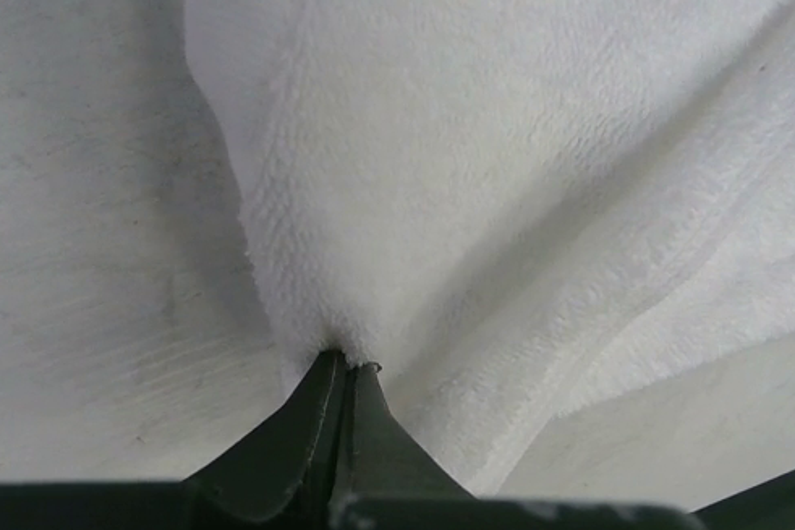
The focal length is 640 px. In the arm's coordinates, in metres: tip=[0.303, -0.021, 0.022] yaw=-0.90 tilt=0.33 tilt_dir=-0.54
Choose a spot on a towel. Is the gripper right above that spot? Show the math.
Towel: at (559, 153)
Where the gripper would land: (337, 348)
Offset right in the image ≈ 0.058 m
Offset up in the image ≈ 0.037 m
Image right, in the arm's axes = (cos(yaw), sin(yaw)) = (cos(-0.90), sin(-0.90)) = (0.622, -0.783)
Image up, in the arm's axes = (-sin(yaw), cos(yaw)) = (0.783, 0.622)
Move = offset right × image right + offset up × image up = 0.058 × (0.622, -0.783) + 0.037 × (0.783, 0.622) = (0.065, -0.022) m
Target = tip + move = (0.303, -0.021) + (0.065, -0.022) = (0.368, -0.043) m
Distance to move = √(0.065² + (-0.022)²) = 0.069 m
Lined up (within 0.02 m)? 0.069 ≥ 0.02, so no
